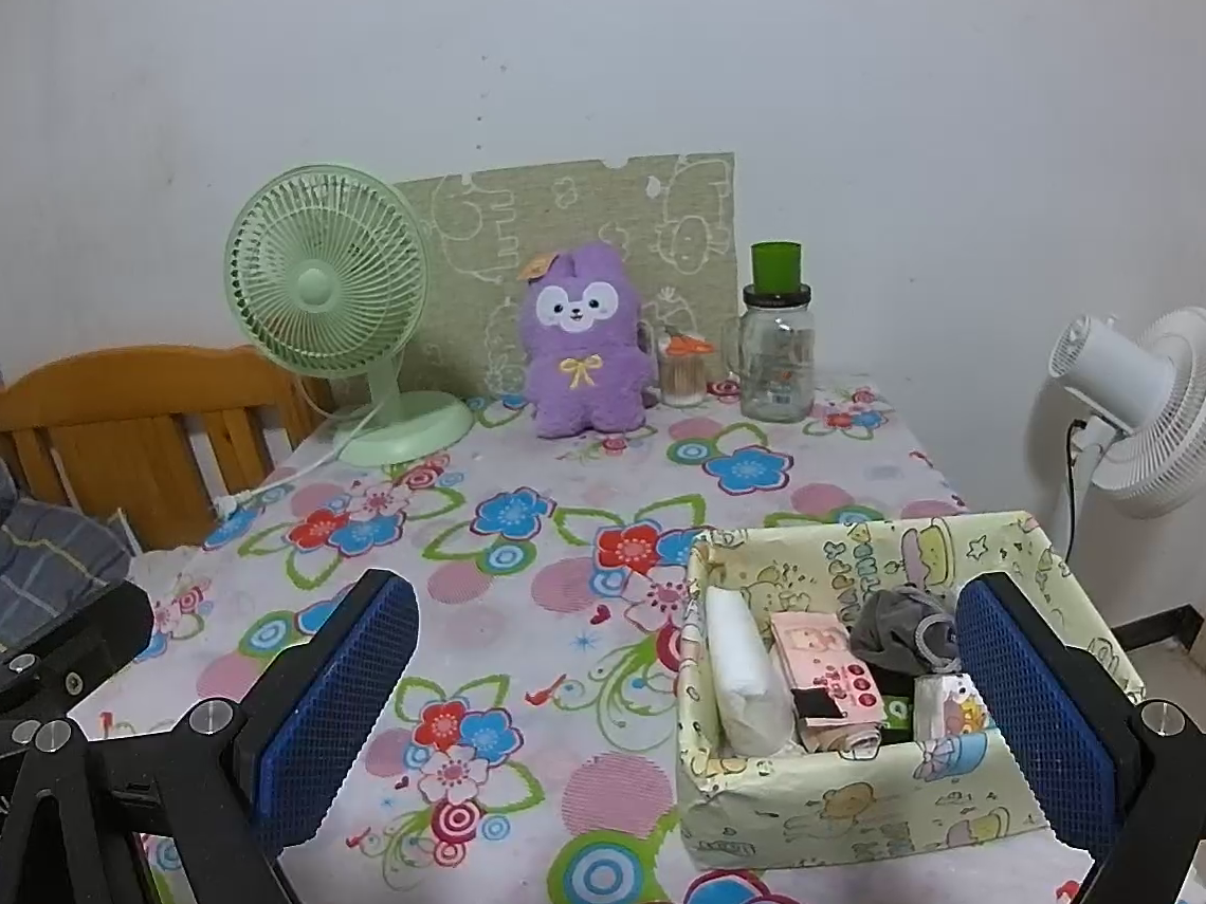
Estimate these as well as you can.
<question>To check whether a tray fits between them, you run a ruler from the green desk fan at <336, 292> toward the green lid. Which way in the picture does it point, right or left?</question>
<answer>right</answer>
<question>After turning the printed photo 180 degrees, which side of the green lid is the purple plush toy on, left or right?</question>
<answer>right</answer>
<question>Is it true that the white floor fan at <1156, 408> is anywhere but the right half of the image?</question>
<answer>no</answer>
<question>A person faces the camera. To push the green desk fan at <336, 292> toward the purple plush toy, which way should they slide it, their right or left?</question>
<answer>left</answer>
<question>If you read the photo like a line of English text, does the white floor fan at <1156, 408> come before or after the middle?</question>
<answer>after</answer>
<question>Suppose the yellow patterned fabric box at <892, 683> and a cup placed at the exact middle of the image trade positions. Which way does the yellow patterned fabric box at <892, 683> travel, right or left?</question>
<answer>left</answer>
